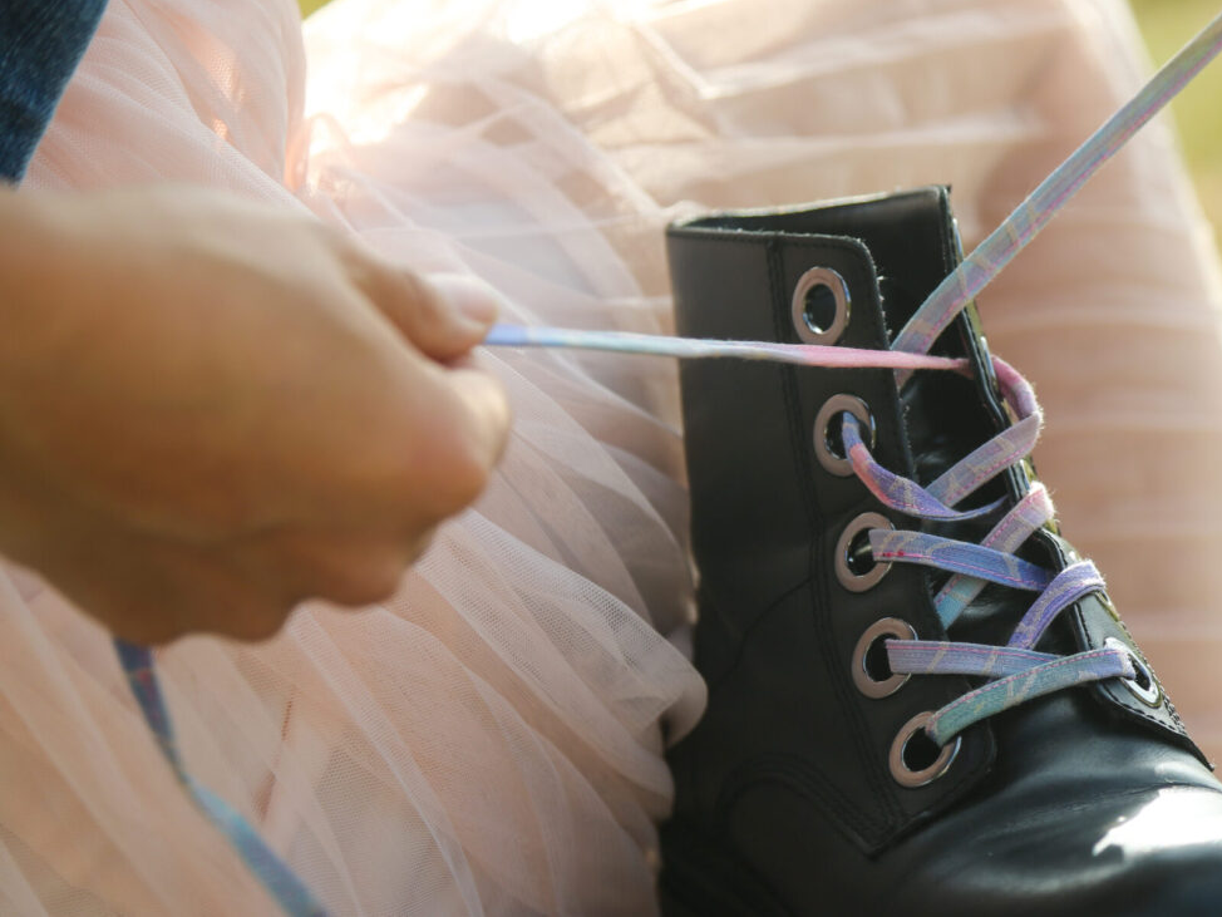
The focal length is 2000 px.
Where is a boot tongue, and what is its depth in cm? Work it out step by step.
Pixel: (949, 442)
Endpoints: (916, 275), (1008, 639)
Apparent span = sqrt((1008 - 916)^2 + (639 - 275)^2) = 375 px
Actual span: about 8.0 cm
Depth = focal length * actual span / apparent span = 2000 * 8.0 / 375 = 42.7 cm
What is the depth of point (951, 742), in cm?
39.4
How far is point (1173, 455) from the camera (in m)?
0.523
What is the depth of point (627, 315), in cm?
46.6
